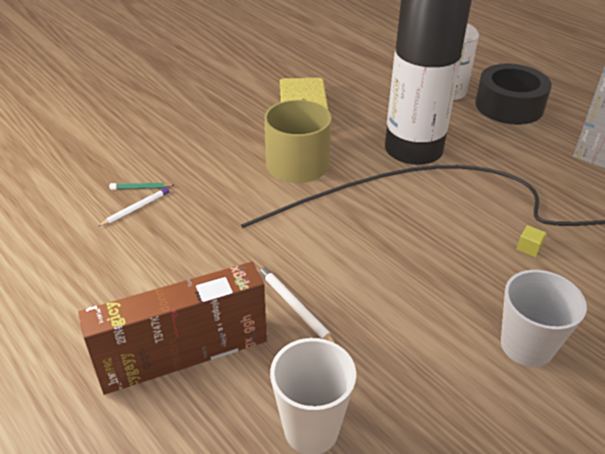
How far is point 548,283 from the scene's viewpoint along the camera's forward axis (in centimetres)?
67.2

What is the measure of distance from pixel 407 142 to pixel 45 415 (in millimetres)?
577

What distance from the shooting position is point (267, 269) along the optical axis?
761mm

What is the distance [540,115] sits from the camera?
3.354ft

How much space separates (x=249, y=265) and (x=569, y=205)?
0.472m

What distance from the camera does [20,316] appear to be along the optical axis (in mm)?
717

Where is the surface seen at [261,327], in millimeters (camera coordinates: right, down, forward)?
(-43, 105, 674)

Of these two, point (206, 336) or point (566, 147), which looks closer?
point (206, 336)

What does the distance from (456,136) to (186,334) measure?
0.555m

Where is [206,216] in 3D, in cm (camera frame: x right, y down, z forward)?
(-12.6, -1.4, 84.6)

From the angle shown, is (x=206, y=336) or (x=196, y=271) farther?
(x=196, y=271)

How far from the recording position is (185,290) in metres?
0.624

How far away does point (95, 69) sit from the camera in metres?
1.137

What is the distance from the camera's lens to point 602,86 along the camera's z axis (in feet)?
2.850

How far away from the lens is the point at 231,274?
2.102 ft

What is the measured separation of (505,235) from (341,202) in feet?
0.707

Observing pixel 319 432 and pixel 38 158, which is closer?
pixel 319 432

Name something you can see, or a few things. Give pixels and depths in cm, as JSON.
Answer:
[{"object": "pen", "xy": [296, 305], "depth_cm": 72.0}]
